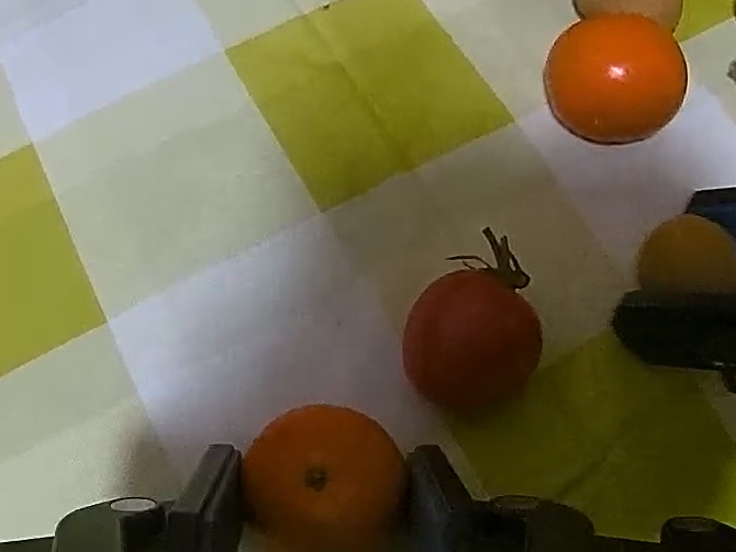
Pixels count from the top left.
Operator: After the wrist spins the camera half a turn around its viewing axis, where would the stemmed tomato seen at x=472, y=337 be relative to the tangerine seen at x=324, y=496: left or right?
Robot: left
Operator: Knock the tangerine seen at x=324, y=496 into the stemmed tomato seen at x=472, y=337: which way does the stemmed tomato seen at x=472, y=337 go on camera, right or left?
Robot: right
